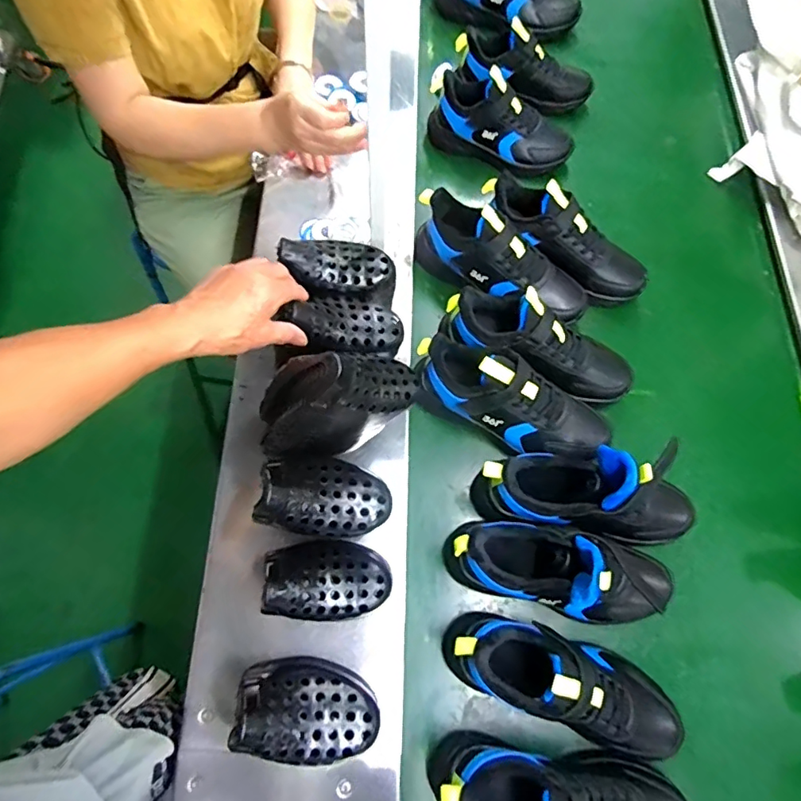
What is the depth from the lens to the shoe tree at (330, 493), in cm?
52.9
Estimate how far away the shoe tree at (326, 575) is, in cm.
56.5
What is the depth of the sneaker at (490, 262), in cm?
72.9
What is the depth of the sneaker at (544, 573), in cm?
57.8
